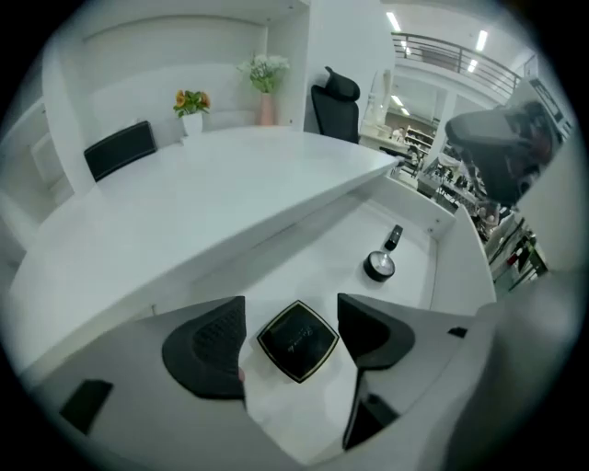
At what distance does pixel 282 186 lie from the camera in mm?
109

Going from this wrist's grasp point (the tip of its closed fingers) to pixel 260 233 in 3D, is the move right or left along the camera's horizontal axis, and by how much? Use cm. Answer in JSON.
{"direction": "left", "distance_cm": 2.7}

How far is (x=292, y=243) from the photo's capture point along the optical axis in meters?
0.233

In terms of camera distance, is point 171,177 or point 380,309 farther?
point 171,177

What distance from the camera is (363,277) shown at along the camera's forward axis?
0.193 metres

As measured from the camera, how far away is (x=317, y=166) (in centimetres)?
15.1

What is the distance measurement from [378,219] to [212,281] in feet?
1.192

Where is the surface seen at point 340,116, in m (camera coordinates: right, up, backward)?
(0.312, 0.744, -0.708)

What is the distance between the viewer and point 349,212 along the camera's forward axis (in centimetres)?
31.3

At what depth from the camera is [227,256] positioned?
72mm

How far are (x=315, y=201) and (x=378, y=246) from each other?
8.20 inches

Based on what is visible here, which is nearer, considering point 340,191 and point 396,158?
point 340,191

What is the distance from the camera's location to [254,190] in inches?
3.96

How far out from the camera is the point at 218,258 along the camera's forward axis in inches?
2.70

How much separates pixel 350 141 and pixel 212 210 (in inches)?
43.05

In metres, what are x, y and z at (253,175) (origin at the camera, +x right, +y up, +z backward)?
(-0.036, 0.053, -0.122)

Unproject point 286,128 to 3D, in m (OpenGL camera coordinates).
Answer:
(-0.022, 0.414, -0.476)

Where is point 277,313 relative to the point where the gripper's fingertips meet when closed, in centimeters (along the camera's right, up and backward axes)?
(-2.6, -4.5, -4.2)

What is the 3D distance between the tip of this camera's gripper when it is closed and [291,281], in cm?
7.5

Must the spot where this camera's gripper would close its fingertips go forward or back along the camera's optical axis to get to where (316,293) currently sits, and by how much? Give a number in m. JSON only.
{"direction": "forward", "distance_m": 0.063}

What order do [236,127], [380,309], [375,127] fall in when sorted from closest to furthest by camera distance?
[380,309] → [236,127] → [375,127]

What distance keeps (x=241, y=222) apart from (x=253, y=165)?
0.098 m

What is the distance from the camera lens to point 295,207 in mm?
94

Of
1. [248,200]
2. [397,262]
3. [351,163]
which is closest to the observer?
[248,200]

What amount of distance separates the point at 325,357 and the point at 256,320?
86mm
